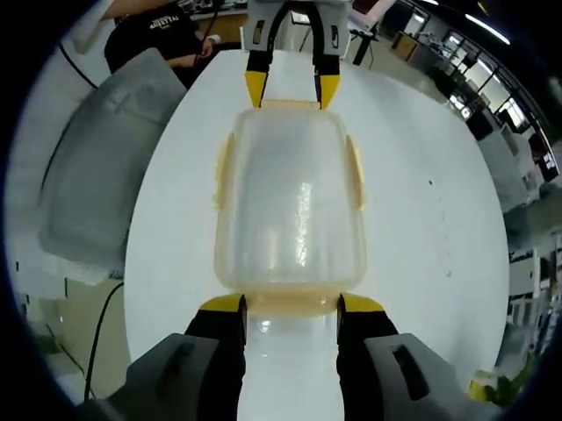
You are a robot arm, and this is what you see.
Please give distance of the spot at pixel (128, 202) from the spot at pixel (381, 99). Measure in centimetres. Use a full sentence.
A straight line from the spot at pixel (128, 202) to the spot at pixel (381, 99) would be 66.8 cm long.
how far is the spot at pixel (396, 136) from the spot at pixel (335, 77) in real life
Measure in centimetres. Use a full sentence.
In the real scene, the spot at pixel (335, 77) and the spot at pixel (396, 136) are separated by 31.0 cm, point to point.
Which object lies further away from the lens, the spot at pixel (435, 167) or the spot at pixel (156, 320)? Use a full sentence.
Of the spot at pixel (435, 167) and the spot at pixel (156, 320), the more distant from the viewpoint is the spot at pixel (435, 167).
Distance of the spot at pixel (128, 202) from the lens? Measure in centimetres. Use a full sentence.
The distance from the camera to the spot at pixel (128, 202) is 25.1 cm.
